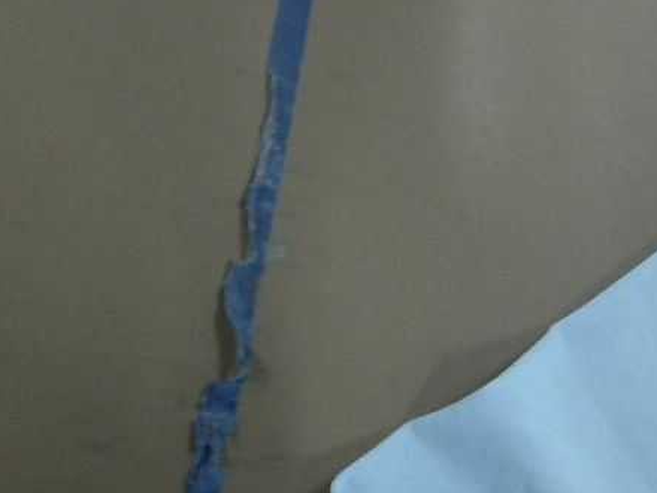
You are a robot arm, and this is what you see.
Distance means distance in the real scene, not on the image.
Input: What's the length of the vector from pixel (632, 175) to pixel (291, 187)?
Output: Pixel (632, 175) and pixel (291, 187) sit about 0.114 m from each other.
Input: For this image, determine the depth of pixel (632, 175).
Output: The camera sees pixel (632, 175) at a depth of 0.228 m.
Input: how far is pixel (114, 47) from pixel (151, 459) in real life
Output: Taking depth into account, pixel (151, 459) and pixel (114, 47) are 0.112 m apart.
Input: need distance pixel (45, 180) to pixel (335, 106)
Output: The segment joining pixel (45, 180) and pixel (335, 106) has a length of 0.083 m.
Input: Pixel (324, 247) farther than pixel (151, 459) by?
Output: The depth of pixel (324, 247) exceeds that of pixel (151, 459) by 0.027 m.
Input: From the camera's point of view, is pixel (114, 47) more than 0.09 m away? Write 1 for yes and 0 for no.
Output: 1
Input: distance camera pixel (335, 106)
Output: Measured from the camera, pixel (335, 106) is 0.208 m away.
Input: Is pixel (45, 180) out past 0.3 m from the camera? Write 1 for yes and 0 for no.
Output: 0
